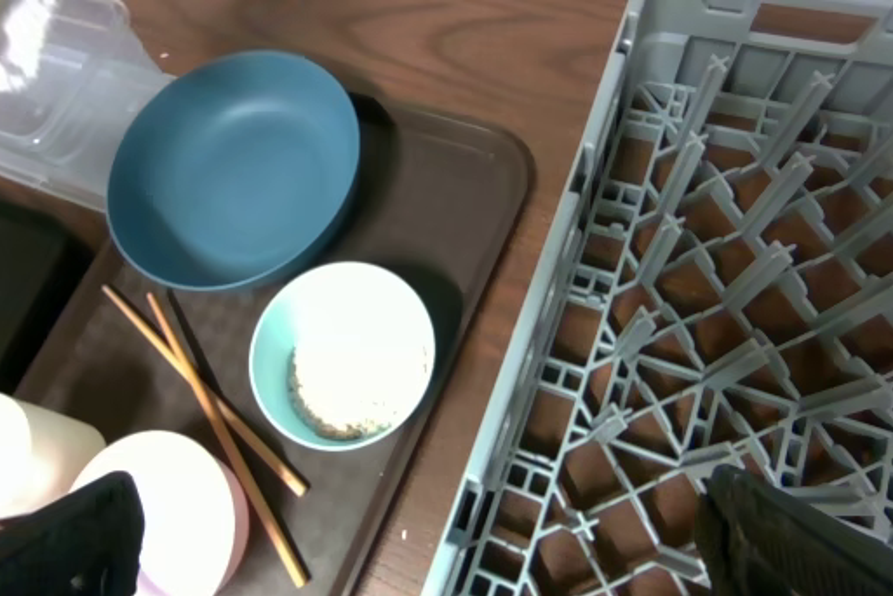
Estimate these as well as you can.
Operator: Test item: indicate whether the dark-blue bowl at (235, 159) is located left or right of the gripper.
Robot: left
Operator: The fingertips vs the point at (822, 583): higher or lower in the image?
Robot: higher
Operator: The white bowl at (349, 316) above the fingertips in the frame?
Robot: yes
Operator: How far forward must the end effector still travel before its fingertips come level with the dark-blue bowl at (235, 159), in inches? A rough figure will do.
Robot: 16 in
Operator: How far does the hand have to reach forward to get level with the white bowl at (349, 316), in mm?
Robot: 285 mm
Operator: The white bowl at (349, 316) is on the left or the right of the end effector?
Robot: left
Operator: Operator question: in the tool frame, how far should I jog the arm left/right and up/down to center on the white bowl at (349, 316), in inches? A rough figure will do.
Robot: left 2 in, then down 4 in
